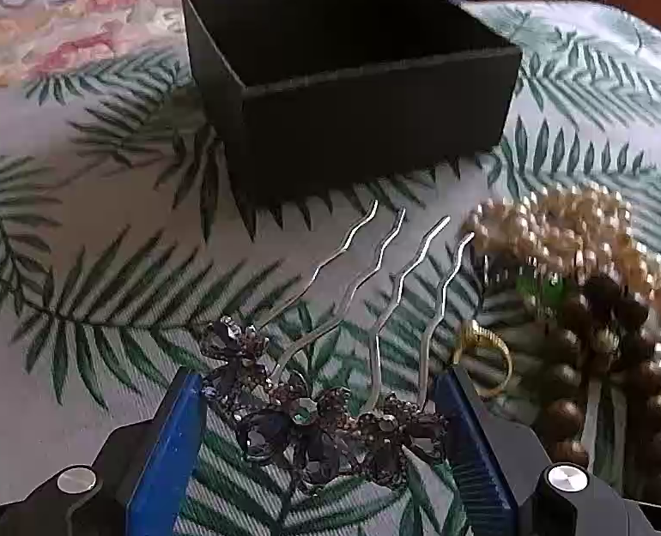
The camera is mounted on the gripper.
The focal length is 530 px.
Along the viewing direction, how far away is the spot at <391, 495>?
Roughly 5.6 inches.
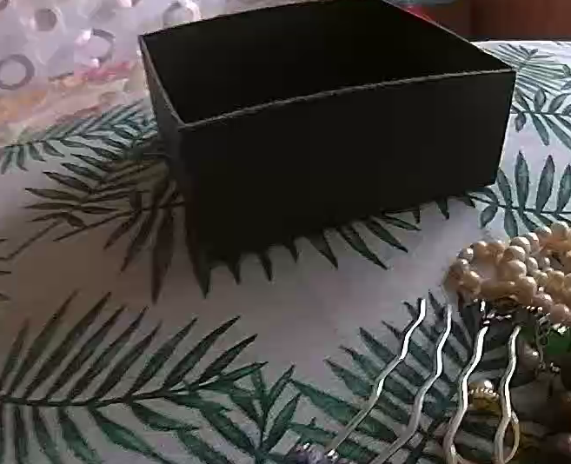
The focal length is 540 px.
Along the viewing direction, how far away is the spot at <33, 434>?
Roughly 5.7 inches.
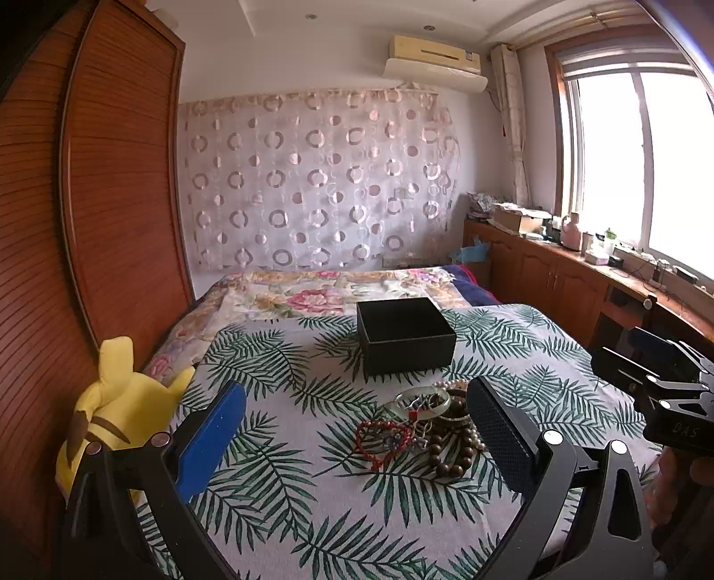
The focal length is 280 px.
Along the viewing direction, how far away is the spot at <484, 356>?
Roughly 15.8 inches.
